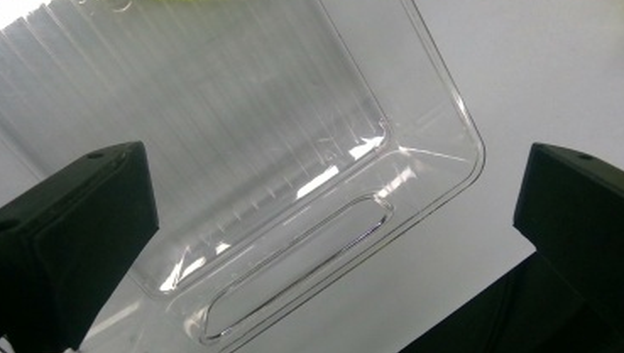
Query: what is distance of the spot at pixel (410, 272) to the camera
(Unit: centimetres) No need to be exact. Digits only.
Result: 22
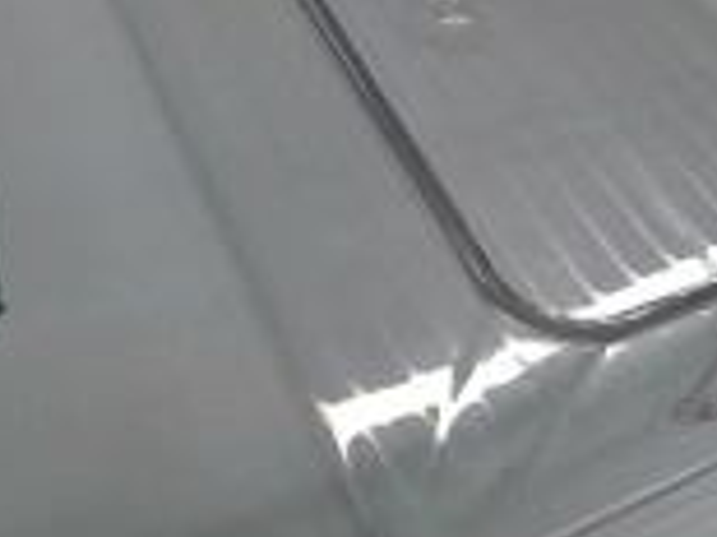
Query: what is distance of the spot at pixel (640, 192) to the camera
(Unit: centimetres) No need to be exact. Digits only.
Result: 22
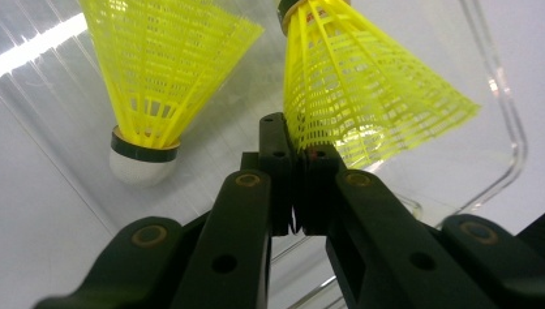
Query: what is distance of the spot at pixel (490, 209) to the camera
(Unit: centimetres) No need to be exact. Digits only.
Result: 19
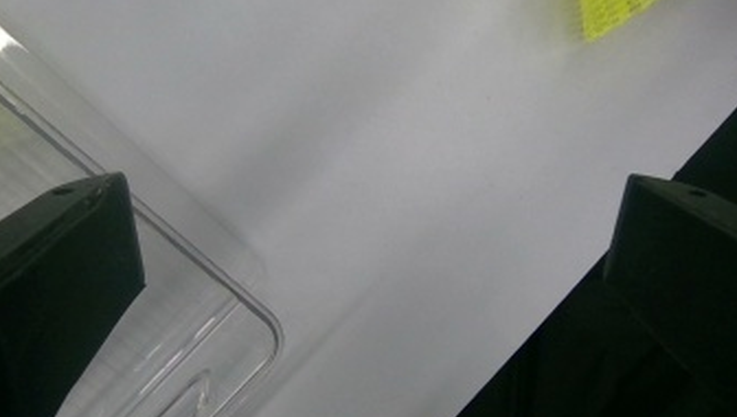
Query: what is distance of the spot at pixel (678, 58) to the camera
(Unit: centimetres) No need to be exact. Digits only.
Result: 23
